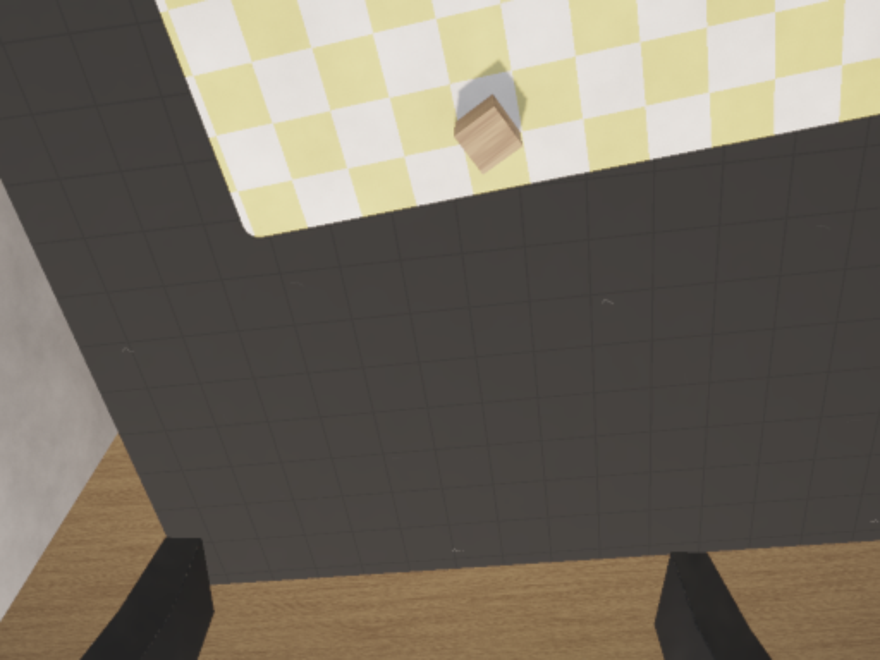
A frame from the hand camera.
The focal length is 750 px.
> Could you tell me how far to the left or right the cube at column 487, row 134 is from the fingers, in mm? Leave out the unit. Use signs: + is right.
21
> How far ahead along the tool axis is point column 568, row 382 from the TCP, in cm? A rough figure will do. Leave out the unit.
33
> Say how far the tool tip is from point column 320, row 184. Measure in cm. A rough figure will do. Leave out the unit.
33
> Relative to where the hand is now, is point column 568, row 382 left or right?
right
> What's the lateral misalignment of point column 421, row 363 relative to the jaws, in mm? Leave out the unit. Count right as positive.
-16
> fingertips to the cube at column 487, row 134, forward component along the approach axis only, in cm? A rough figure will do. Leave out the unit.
29
